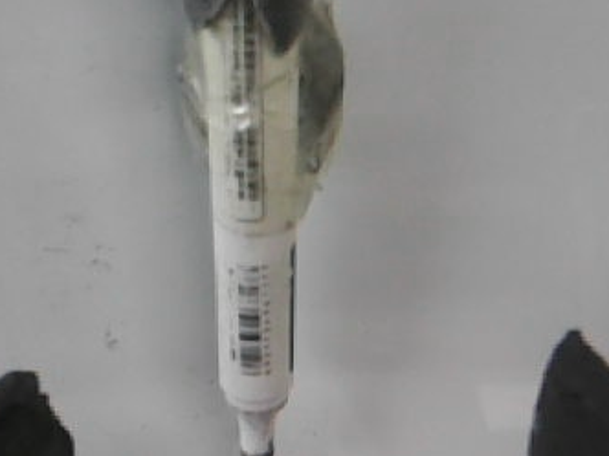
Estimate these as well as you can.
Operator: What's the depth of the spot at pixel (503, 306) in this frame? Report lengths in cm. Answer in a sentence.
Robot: The distance from the camera to the spot at pixel (503, 306) is 19.3 cm.
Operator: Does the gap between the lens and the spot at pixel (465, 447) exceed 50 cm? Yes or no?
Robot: no
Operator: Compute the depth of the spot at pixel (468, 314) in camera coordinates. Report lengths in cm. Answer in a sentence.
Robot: The z-distance from the camera to the spot at pixel (468, 314) is 19.3 cm.
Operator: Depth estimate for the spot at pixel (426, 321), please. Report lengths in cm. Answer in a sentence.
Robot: The distance between the lens and the spot at pixel (426, 321) is 19.3 cm.
